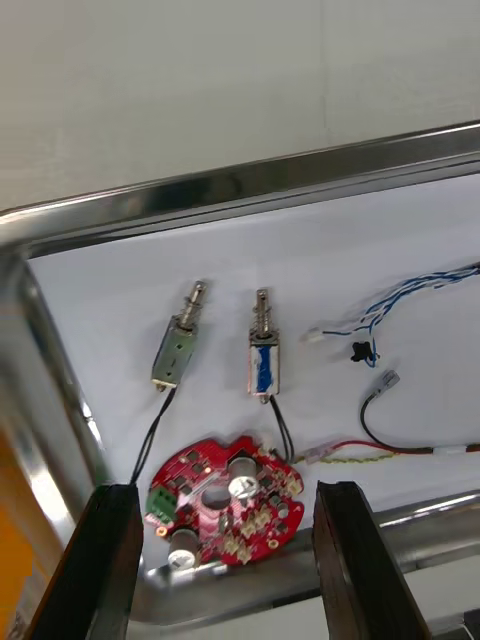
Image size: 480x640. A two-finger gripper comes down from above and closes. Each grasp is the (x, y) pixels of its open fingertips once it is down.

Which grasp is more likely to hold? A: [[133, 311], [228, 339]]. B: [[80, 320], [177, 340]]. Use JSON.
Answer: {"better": "A", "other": "finger_hits_object"}

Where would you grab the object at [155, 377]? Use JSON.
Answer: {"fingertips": [[135, 341], [207, 361]]}

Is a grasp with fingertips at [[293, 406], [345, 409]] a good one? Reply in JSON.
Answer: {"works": false, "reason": "misses"}

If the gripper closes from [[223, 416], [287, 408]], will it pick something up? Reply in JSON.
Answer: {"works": false, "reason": "misses"}

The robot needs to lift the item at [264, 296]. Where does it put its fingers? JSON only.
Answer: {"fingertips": [[226, 339], [298, 340]]}

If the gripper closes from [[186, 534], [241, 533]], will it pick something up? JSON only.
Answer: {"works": false, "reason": "finger_hits_object"}

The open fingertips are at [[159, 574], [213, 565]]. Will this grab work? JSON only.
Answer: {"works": false, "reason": "misses"}

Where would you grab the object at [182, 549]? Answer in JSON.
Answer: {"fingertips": [[150, 552], [216, 544]]}

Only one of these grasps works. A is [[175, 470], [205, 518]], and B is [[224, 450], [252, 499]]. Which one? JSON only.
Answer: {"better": "B", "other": "misses"}

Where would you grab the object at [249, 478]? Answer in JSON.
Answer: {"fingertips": [[201, 470], [278, 480]]}

